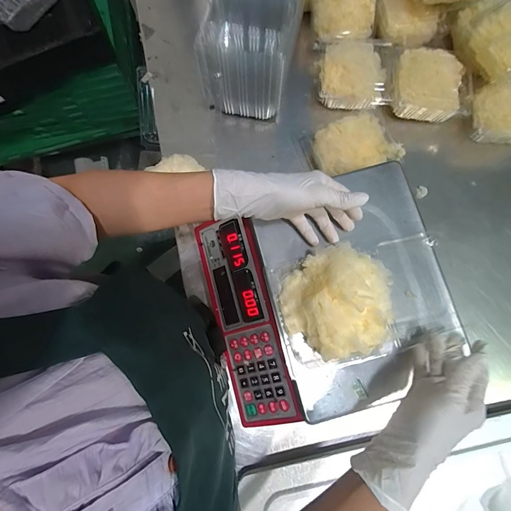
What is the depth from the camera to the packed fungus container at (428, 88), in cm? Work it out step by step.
Opposite edges: (429, 48), (429, 122)
Real span across the line of sight ≈ 12.5 cm
Apparent span = 122 - 48 = 74 px
Focal length ≈ 320 px
Depth = focal length * real span / apparent span = 320 * 12.5 / 74 = 54.1 cm
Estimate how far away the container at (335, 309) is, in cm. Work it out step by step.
Opposite edges: (339, 243), (338, 361)
Real span across the line of sight ≈ 13.5 cm
Apparent span = sqrt((339 - 338)^2 + (361 - 243)^2) = 118 px
Depth = focal length * real span / apparent span = 320 * 13.5 / 118 = 36.6 cm
